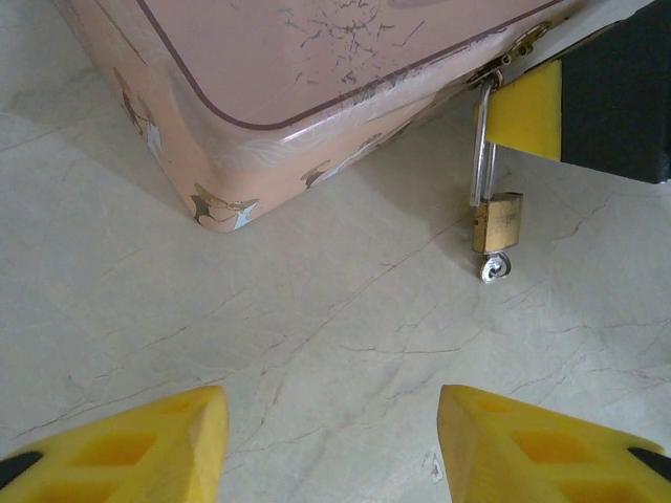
Q: From the small brass padlock at (497, 221), how far is the grey key at (493, 267)? In cm, please. Tell me briefly.
A: Close to 2.6 cm.
Q: From this vantage point, how far off is the small brass padlock at (497, 221)? In cm, please. Tell me briefly.
A: Approximately 19.7 cm.
Q: Need depth of the grey key at (493, 267) from the camera. In cm, please. Tell me briefly.
A: Somewhere near 21.0 cm.
Q: Is the point at (445, 365) farther from the camera than the point at (482, 96), or is it the other way around? Answer in a sentence.
A: The point at (445, 365) is the farther one.
